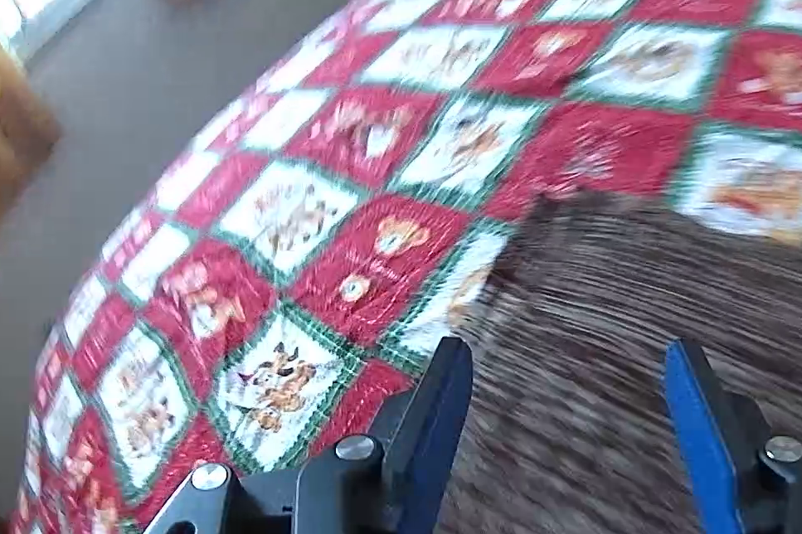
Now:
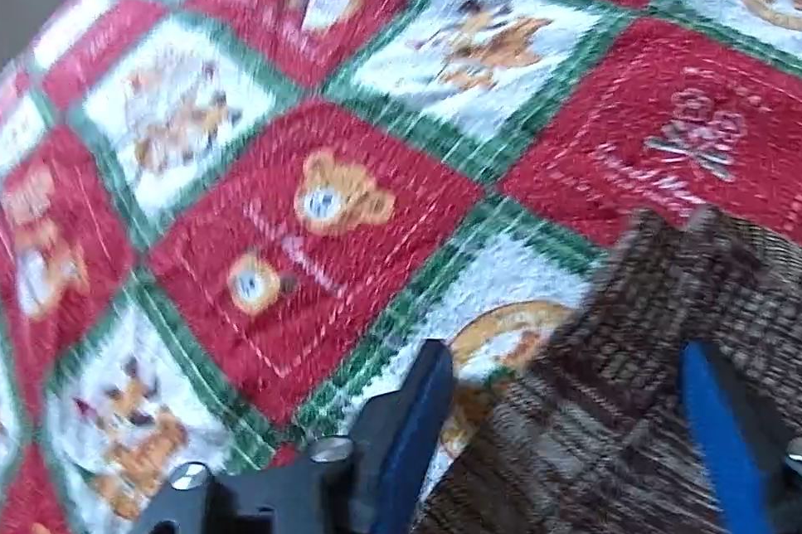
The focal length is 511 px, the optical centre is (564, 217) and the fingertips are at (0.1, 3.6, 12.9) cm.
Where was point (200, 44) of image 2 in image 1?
[301, 176]
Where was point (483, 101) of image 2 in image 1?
[472, 172]
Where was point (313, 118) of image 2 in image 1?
[381, 203]
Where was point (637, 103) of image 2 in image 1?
[554, 152]
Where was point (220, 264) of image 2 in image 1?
[334, 283]
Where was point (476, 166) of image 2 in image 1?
[470, 205]
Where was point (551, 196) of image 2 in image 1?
[509, 209]
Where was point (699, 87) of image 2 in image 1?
[589, 133]
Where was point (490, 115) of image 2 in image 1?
[476, 178]
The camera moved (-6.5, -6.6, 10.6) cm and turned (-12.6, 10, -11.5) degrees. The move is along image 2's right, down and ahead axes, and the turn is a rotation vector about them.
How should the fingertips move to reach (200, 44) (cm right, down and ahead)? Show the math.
Match in image 1: (301, 176)
Lens distortion: too large to triangulate
Depth by eye ≈ 19.9 cm
Right of the camera ≈ -18.5 cm
Down from the camera ≈ -8.8 cm
Offset = (right, down, depth) − fingertips = (-18.5, -8.8, 19.9) − (0.1, 3.6, 12.9) = (-18.6, -12.4, 7.0) cm
Between the fingers? no
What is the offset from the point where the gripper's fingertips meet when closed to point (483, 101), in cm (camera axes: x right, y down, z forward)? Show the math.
Match in image 1: (472, 172)
Lens distortion: small
Corrected for the turn = (472, 172) rotated by (12.6, -10, 11.5) degrees = (393, 21)
Disparity in x = 393 − 483 = -90 px
Pixels from centre = 393 − 564 = -171 px
Depth = (focal length × move right − pixels from centre × move ahead) ÷ disparity = (511 × (-6.5) − (-171) × 10.6) ÷ (-90) = (-3321.5 − (-1812.6)) ÷ (-90) = -1508.9 ÷ (-90) = 16.8 cm
Right of the camera = (x − centre x) × depth ÷ focal length = (483 − 564) × 16.8 ÷ 511 = -2.7 cm
Down from the camera = (y − centre y) × depth ÷ focal length = (101 − 217) × 16.8 ÷ 511 = -3.8 cm
Offset = (right, down, depth) − fingertips = (-2.7, -3.8, 16.8) − (0.1, 3.6, 12.9) = (-2.8, -7.4, 3.9) cm
Between the fingers? no
